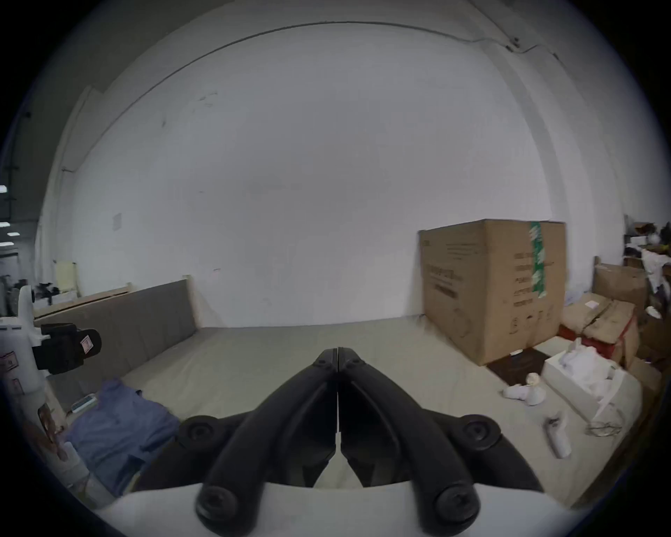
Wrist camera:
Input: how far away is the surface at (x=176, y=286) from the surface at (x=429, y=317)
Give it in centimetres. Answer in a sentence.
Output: The segment joining the surface at (x=429, y=317) and the surface at (x=176, y=286) has a length of 153.8 centimetres.
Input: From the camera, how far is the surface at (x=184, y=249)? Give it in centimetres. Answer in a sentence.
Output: Measured from the camera, the surface at (x=184, y=249) is 113.3 centimetres away.
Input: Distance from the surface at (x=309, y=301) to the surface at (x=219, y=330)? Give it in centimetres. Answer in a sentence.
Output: The actual distance between the surface at (x=219, y=330) and the surface at (x=309, y=301) is close to 63.2 centimetres.
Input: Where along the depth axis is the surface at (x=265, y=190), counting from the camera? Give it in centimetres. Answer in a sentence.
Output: From the lens, the surface at (x=265, y=190) is about 107.0 centimetres away.
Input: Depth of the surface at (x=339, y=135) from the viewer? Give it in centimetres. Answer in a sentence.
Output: The scene depth at the surface at (x=339, y=135) is 101.2 centimetres.
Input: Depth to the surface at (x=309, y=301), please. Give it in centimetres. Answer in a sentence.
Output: The estimated depth of the surface at (x=309, y=301) from the camera is 113.2 centimetres.
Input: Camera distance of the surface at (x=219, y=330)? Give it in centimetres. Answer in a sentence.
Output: The estimated depth of the surface at (x=219, y=330) from the camera is 110.2 centimetres.
